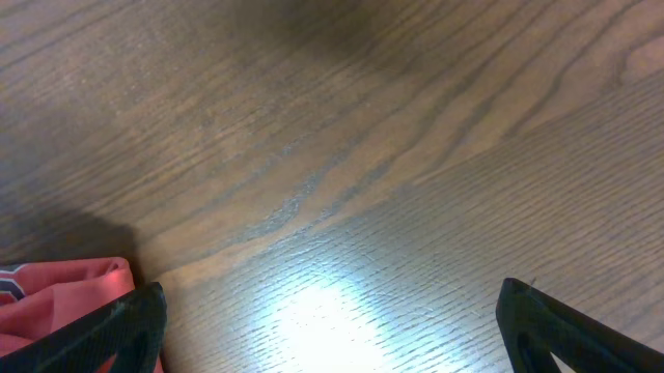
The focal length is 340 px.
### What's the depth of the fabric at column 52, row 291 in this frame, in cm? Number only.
22.9

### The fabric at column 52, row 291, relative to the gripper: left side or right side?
left

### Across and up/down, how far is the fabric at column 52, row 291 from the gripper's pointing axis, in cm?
19.1 to the left; 9.1 down

